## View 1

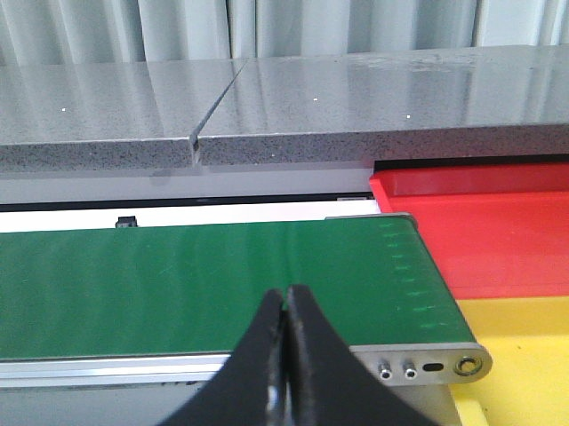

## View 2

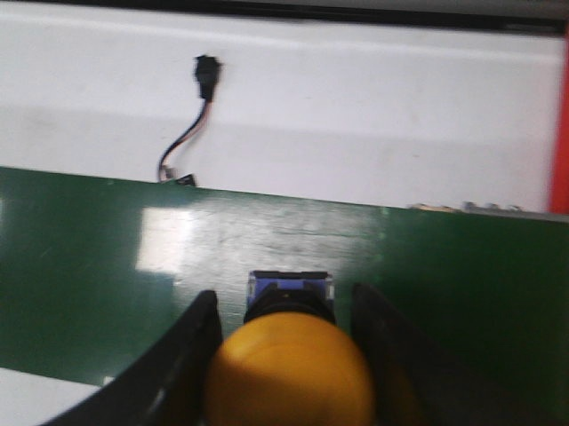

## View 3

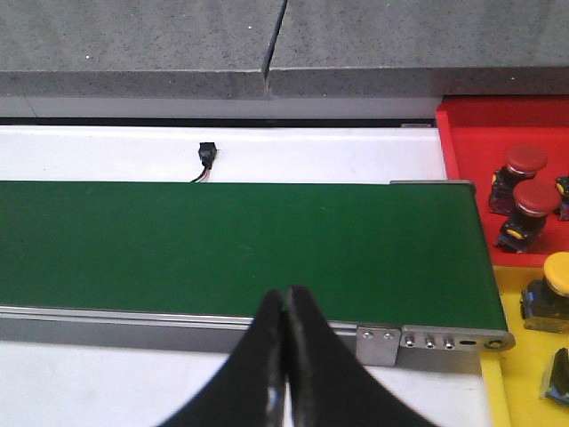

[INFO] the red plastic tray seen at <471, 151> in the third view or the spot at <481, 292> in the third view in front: The spot at <481, 292> in the third view
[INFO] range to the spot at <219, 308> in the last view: 356 mm
